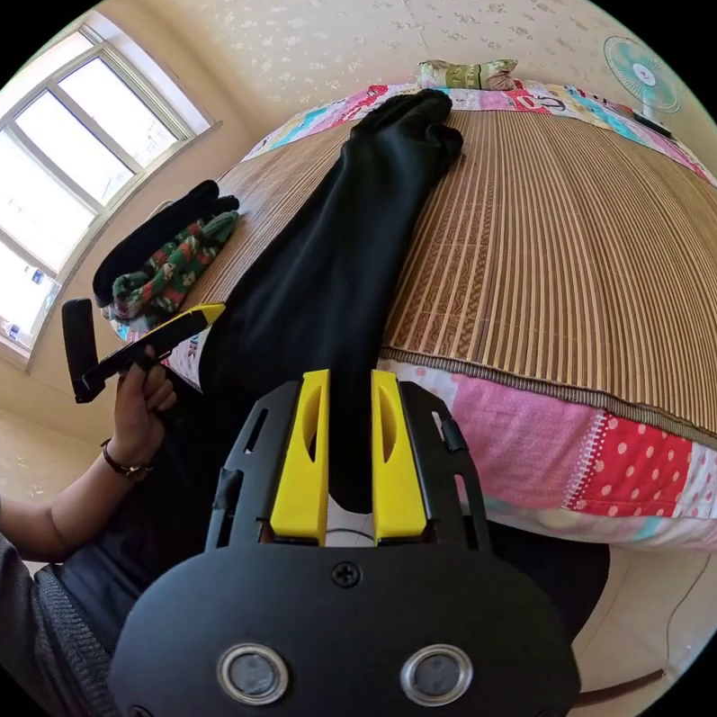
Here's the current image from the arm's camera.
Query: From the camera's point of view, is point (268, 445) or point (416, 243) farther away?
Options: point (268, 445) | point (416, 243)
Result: point (416, 243)
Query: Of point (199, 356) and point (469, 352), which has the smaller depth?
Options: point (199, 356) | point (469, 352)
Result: point (469, 352)
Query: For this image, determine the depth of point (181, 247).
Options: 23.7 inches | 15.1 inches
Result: 15.1 inches
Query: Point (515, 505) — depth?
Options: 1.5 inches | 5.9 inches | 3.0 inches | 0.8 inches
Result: 5.9 inches
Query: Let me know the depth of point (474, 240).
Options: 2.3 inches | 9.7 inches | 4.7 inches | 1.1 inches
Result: 9.7 inches
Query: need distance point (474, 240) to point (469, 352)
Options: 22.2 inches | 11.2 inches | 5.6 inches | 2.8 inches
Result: 5.6 inches
